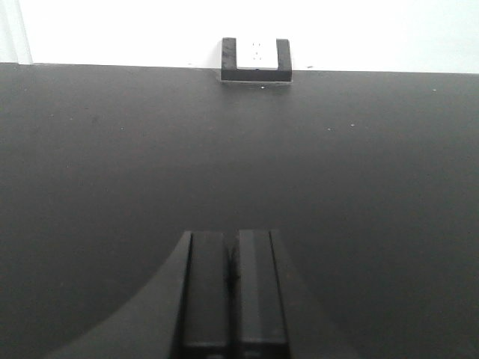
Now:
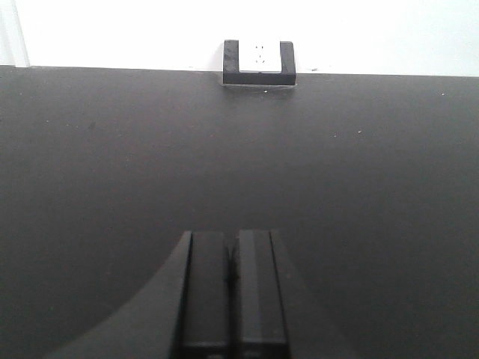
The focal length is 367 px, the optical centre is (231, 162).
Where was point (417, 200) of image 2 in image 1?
[405, 188]
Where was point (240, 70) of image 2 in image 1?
[238, 67]
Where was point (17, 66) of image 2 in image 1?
[20, 63]
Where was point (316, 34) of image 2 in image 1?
[312, 32]
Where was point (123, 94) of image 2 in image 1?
[124, 90]
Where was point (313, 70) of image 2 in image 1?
[309, 67]
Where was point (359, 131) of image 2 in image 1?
[352, 124]
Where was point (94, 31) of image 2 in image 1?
[95, 29]
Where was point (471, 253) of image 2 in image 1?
[455, 235]
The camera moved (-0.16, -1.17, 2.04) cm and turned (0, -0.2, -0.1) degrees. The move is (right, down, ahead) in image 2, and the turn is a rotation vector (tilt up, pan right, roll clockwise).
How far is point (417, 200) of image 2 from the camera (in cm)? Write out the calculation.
Match in image 1: (405, 188)
Lens distortion: small
Without the rotation = (405, 188) rotated by (0, 0.2, 0.1) degrees = (407, 188)
Disparity in y = 188 - 200 = -12 px
Pixels from centre = 188 - 162 = 26 px
Depth = (focal length * move down - pixels from centre * move ahead) / disparity = (367 * (-1.17) - 26 * 2.04) / (-12) = (-429.39 - 53.04) / (-12) = -482.43 / (-12) = 40.2 cm
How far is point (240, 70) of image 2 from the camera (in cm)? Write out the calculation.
Match in image 1: (238, 67)
Lens distortion: small
Without the rotation = (238, 67) rotated by (0, 0.2, 0.1) degrees = (239, 67)
Disparity in y = 67 - 70 = -3 px, too small to triangulate
Depth ≈ 73.2 cm
